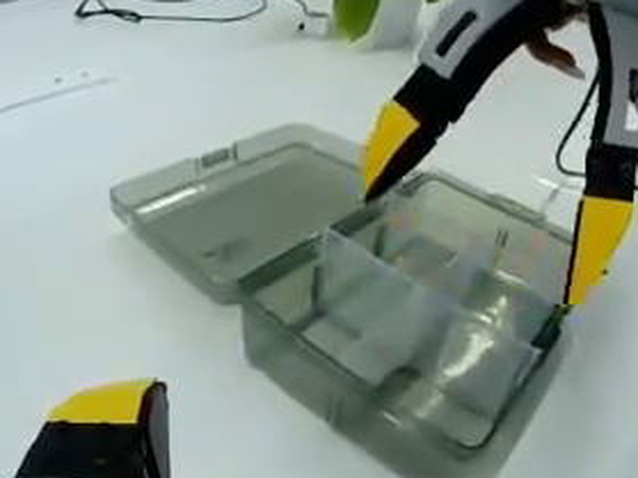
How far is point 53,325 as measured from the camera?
0.713 ft

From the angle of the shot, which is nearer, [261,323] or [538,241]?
[261,323]

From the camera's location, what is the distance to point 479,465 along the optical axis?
0.182m

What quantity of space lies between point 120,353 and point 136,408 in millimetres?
126

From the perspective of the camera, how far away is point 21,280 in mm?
236

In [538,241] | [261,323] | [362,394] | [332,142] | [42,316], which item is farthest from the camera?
[332,142]

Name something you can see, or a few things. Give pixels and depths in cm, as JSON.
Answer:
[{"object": "box", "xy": [403, 316], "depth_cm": 21.2}]

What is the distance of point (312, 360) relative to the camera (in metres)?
0.174

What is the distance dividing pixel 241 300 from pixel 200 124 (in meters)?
0.261

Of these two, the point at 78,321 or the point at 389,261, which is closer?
the point at 78,321

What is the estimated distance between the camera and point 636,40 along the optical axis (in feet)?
0.484

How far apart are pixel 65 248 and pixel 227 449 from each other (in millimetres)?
158

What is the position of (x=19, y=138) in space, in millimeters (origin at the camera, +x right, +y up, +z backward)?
(-266, 74, -355)

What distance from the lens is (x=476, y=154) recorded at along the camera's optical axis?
1.380 feet

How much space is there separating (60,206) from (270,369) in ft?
0.616

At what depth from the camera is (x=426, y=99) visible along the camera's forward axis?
0.662 feet

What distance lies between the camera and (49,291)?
23.4 cm

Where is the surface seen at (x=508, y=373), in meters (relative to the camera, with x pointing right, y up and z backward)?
(0.074, -0.057, -0.181)
